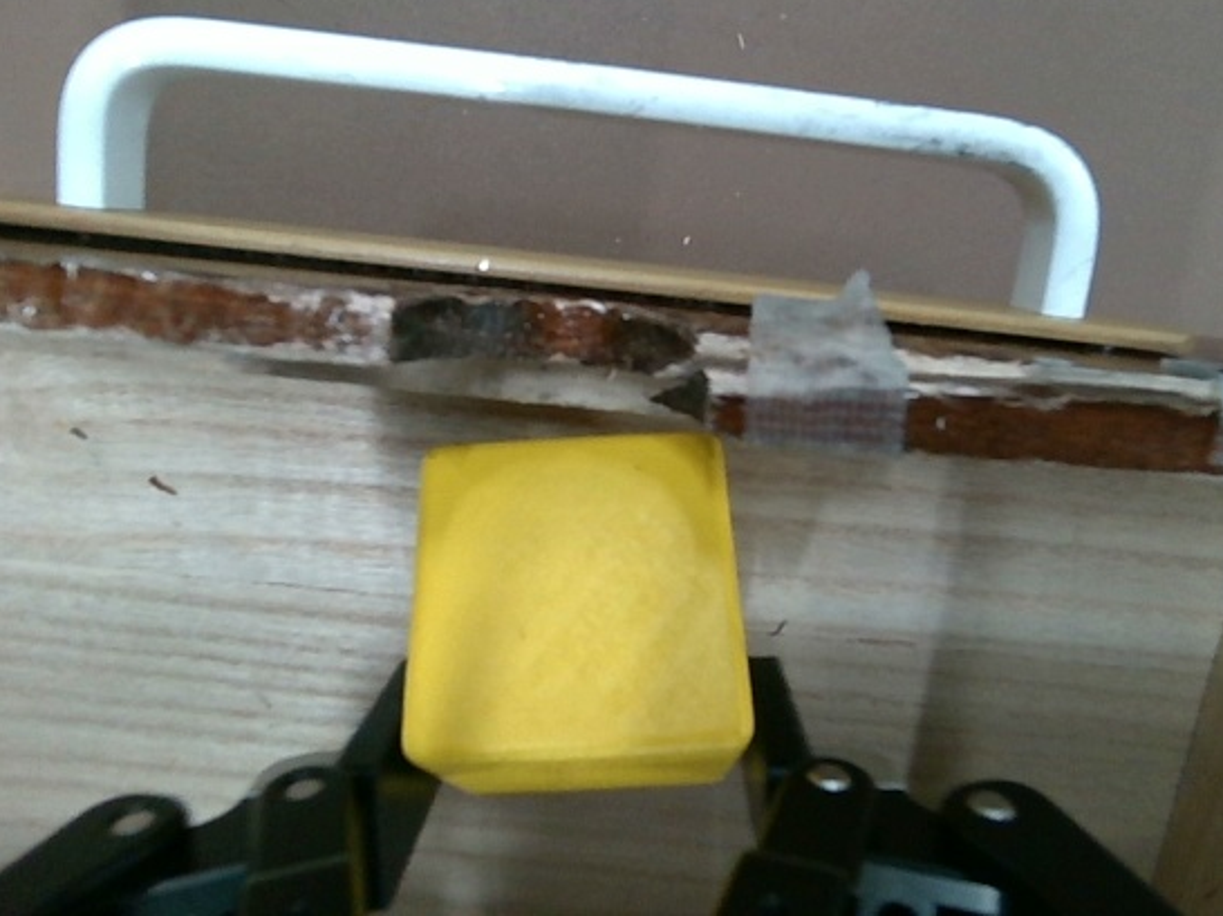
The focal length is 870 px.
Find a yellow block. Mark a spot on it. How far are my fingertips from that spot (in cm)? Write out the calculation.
Where the fingertips would meet: at (589, 697), depth: about 16.4 cm
Yellow block: at (579, 634), depth: about 13.1 cm
Forward = object depth - fingertip depth = 13.1 - 16.4 = -3.3 cm
Right of the fingertips: about 0.1 cm
Down from the fingertips: about -2.1 cm
Distance = sqrt(forward^2 + right^2 + down^2) = sqrt((-3.3)^2 + 0.1^2 + (-2.1)^2) = 3.9 cm
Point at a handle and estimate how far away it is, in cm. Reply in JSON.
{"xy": [115, 81], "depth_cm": 13.0}
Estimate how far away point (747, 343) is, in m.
0.11
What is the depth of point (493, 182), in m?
0.28
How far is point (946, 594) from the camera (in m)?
0.19
